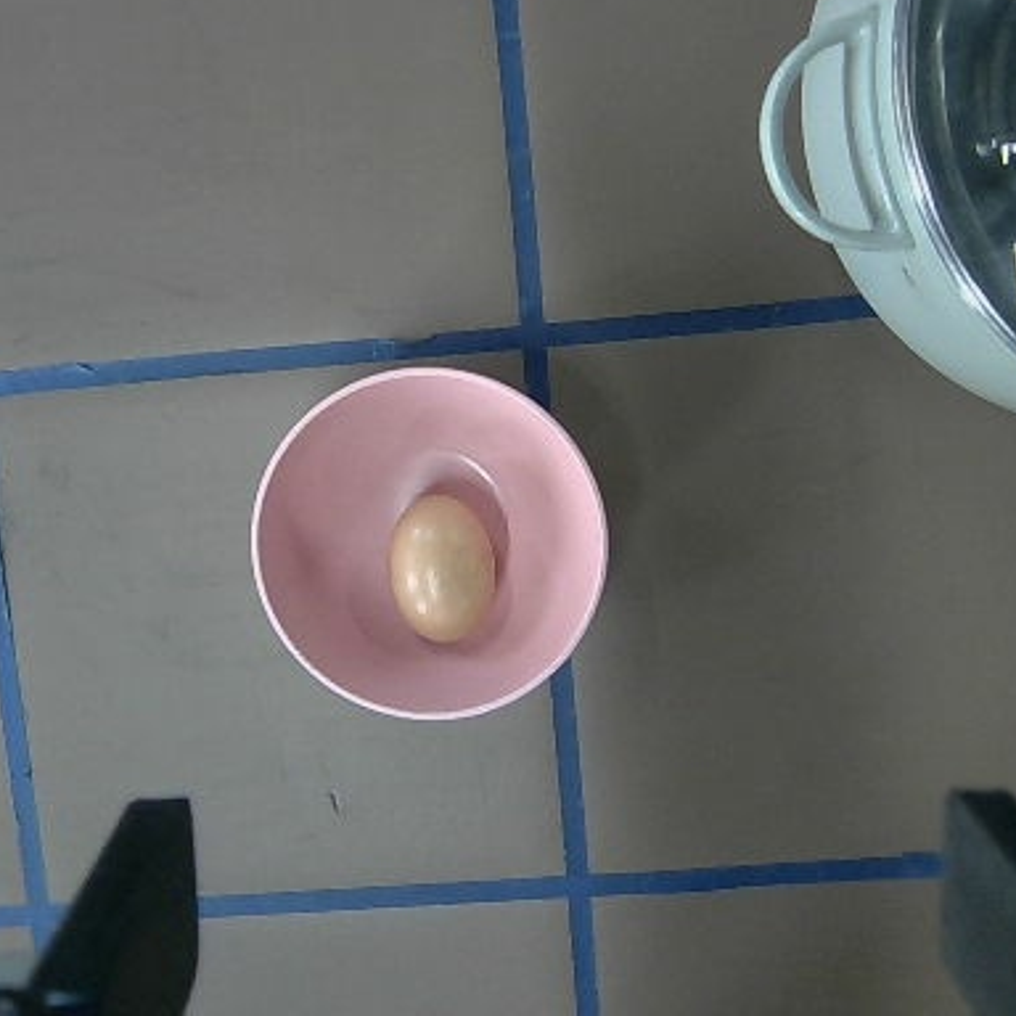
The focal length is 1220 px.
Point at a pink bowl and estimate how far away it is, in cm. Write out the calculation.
Position in the image: (408, 432)
Edge pixels: (304, 418), (554, 668)
Size in pixels = √((554 - 304)² + (668 - 418)²) = 354 px
True size ≈ 13.4 cm
Depth = focal length · true size / size in pixels = 1220 · 13.4 / 354 = 46.2 cm
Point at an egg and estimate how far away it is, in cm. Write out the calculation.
Position in the image: (443, 572)
Edge pixels: (441, 496), (441, 641)
Size in pixels = 641 - 496 = 145 px
True size ≈ 5.7 cm
Depth = focal length · true size / size in pixels = 1220 · 5.7 / 145 = 48.0 cm
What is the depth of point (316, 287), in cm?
50.8
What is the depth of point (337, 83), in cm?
49.9
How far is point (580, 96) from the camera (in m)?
0.492
